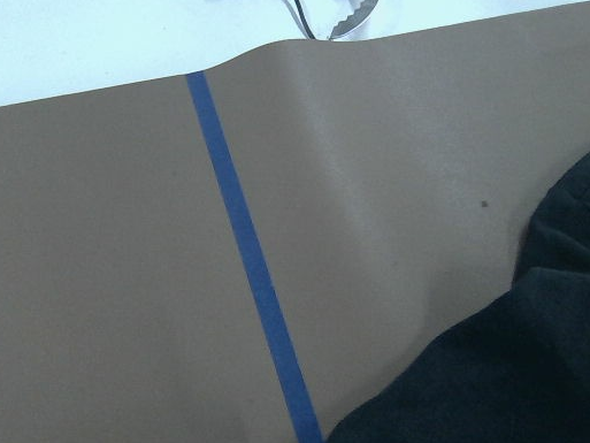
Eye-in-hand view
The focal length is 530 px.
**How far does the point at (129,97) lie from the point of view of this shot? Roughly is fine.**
28 centimetres.

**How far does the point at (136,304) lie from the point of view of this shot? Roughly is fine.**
23 centimetres.

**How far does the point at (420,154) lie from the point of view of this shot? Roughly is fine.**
28 centimetres.

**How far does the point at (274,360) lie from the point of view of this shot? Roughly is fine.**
23 centimetres.

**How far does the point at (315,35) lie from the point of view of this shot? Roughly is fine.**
46 centimetres.

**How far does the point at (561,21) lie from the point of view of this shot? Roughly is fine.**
34 centimetres.

